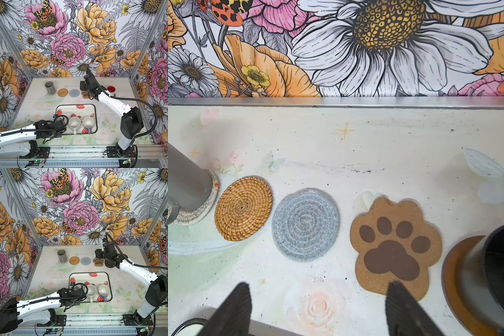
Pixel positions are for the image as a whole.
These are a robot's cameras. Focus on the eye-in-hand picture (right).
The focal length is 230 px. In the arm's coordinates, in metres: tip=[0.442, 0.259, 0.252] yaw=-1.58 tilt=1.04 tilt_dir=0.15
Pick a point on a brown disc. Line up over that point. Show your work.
Brown disc: at (457, 284)
Going straight down, the gripper lands at: (366, 307)
Error right in the picture ≈ 0.107 m
Error up in the picture ≈ 0.019 m
Picture right, in the arm's axes = (cos(yaw), sin(yaw)) = (cos(-1.58), sin(-1.58)) = (-0.009, -1.000)
Picture up, in the arm's axes = (-sin(yaw), cos(yaw)) = (1.000, -0.009)
Move = error right × picture right + error up × picture up = 0.107 × (-0.009, -1.000) + 0.019 × (1.000, -0.009) = (0.018, -0.107) m
Target = tip + move = (0.442, 0.259) + (0.018, -0.107) = (0.460, 0.152) m
Length of the move = √(0.018² + (-0.107)²) = 0.109 m
Lined up before the move (within 0.02 m)? 0.109 ≥ 0.02, so no
